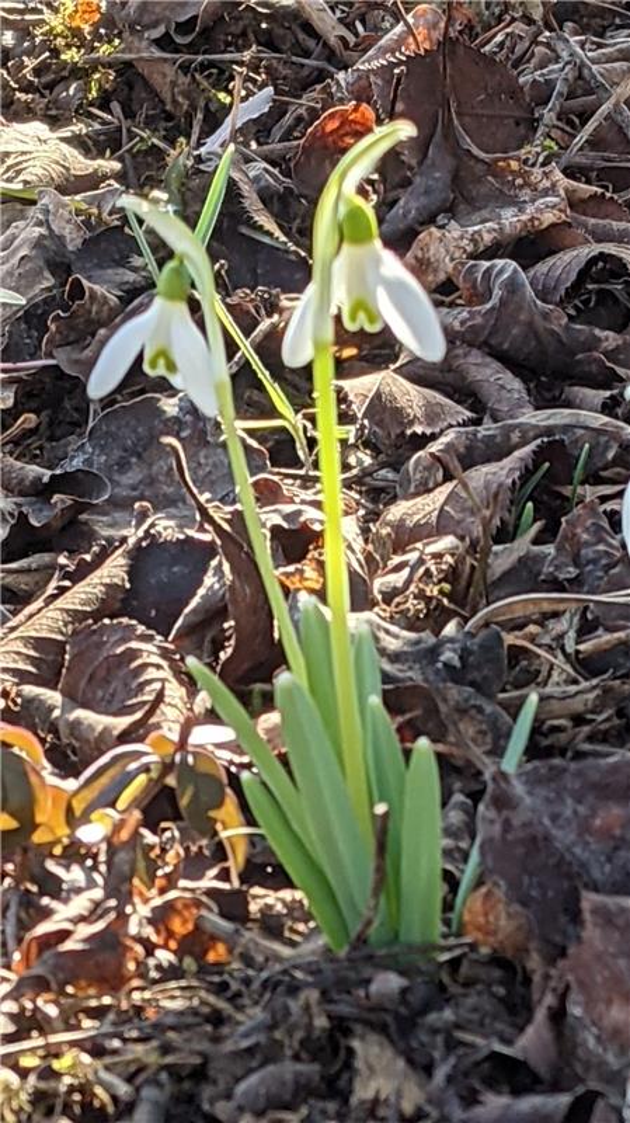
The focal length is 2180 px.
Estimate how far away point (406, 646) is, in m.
0.435
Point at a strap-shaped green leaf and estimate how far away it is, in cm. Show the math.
Position in the image: (421, 849)
Edge pixels: (420, 942), (423, 737)
Size in pixels = √((423 − 420)² + (942 − 737)²) = 205 px
Actual size ≈ 3.3 cm
Depth = focal length × actual size / size in pixels = 2180 × 3.3 / 205 = 35.1 cm
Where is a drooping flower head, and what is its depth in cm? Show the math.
Position in the image: (361, 274)
Edge pixels: (350, 153), (364, 330)
Size in pixels = √((364 − 350)² + (330 − 153)²) = 178 px
Actual size ≈ 2.8 cm
Depth = focal length × actual size / size in pixels = 2180 × 2.8 / 178 = 34.3 cm
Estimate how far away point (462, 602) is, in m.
0.470
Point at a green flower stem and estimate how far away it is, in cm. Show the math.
Position in the image: (338, 587)
Edge pixels: (322, 343), (368, 835)
Size in pixels = √((368 − 322)² + (835 − 343)²) = 494 px
Actual size ≈ 8.0 cm
Depth = focal length × actual size / size in pixels = 2180 × 8.0 / 494 = 35.3 cm
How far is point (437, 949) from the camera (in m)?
0.362
